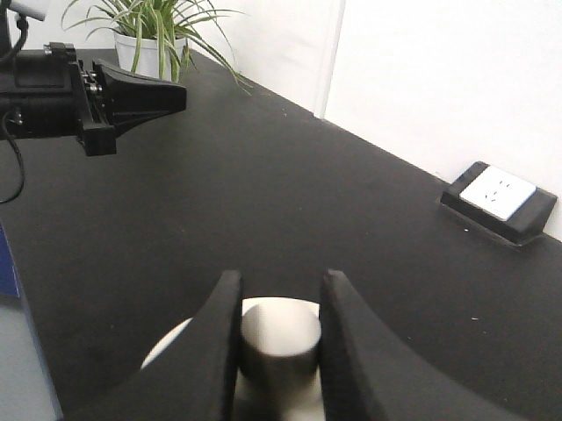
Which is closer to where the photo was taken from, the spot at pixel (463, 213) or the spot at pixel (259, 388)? spot at pixel (259, 388)
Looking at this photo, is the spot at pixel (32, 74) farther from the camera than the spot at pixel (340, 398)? yes
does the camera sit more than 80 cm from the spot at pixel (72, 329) no
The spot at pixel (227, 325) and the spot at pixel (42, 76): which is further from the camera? spot at pixel (42, 76)
